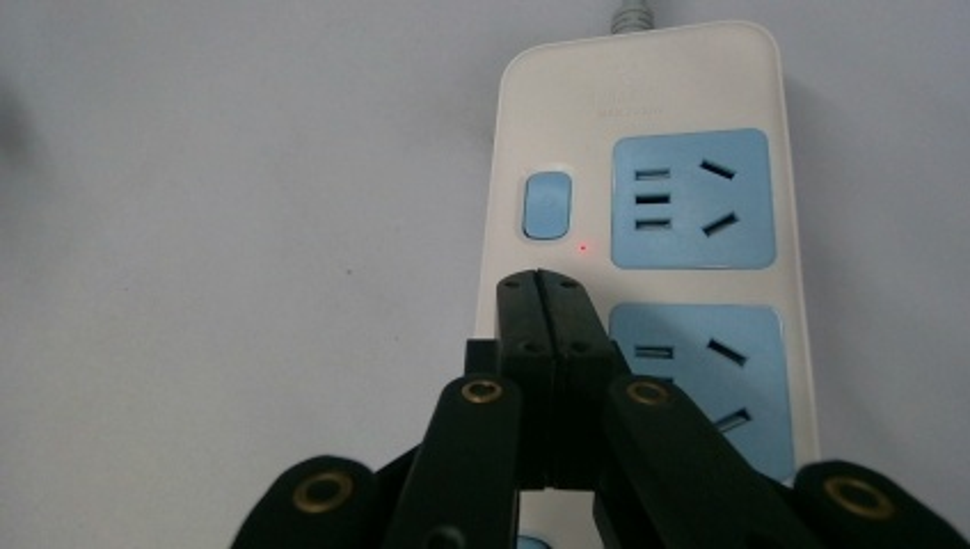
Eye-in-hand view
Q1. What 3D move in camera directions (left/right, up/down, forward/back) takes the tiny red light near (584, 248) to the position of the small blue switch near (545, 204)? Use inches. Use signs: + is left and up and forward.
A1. 0.3, 0.4, 0.2

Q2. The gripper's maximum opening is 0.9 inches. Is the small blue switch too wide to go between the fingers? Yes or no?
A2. no

